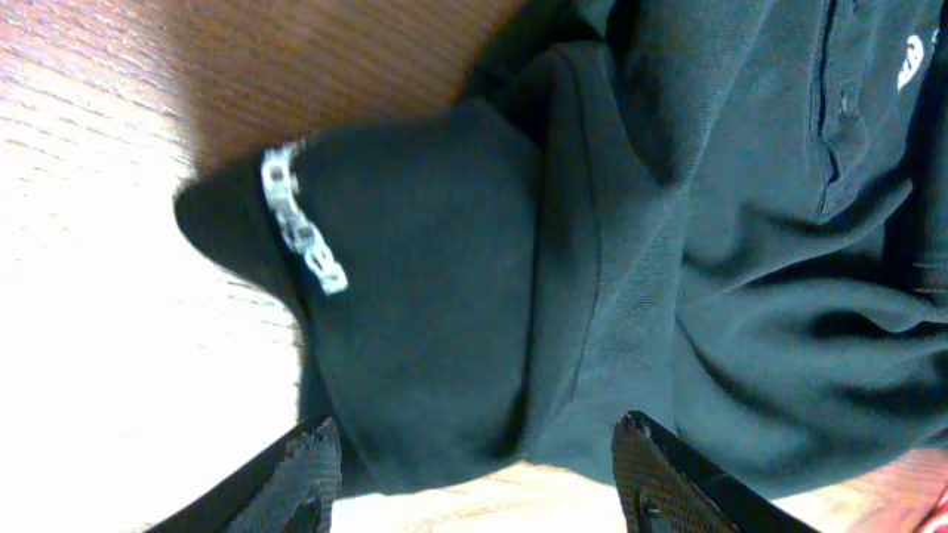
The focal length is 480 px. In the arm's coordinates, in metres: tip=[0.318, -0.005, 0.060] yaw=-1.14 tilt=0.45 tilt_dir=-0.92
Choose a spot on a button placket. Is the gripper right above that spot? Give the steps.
Button placket: at (837, 104)
Where the gripper would land: (406, 338)
Gap right in the picture: about 0.184 m
Gap up in the picture: about 0.060 m
Picture right, in the arm's axes = (cos(yaw), sin(yaw)) = (cos(-1.14), sin(-1.14)) = (0.418, -0.909)
Picture up, in the arm's axes = (-sin(yaw), cos(yaw)) = (0.909, 0.418)
Move = gap right * picture right + gap up * picture up = 0.184 * (0.418, -0.909) + 0.060 * (0.909, 0.418) = (0.131, -0.142) m
New position = tip + move = (0.318, -0.005) + (0.131, -0.142) = (0.449, -0.147) m
Distance to move = sqrt(0.131^2 + (-0.142)^2) = 0.193 m
Lined up (within 0.02 m)? 0.193 >= 0.02, so no
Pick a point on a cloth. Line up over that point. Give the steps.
Cloth: at (711, 267)
Where the gripper would land: (406, 338)
Gap right in the picture: about 0.127 m
Gap up in the picture: about -0.001 m
Picture right, in the arm's axes = (cos(yaw), sin(yaw)) = (cos(-1.14), sin(-1.14)) = (0.418, -0.909)
Picture up, in the arm's axes = (-sin(yaw), cos(yaw)) = (0.909, 0.418)
Move = gap right * picture right + gap up * picture up = 0.127 * (0.418, -0.909) + (-0.001) * (0.909, 0.418) = (0.052, -0.116) m
New position = tip + move = (0.318, -0.005) + (0.052, -0.116) = (0.370, -0.121) m
Distance to move = sqrt(0.052^2 + (-0.116)^2) = 0.127 m
Already lined up (within 0.02 m)? 0.127 >= 0.02, so no
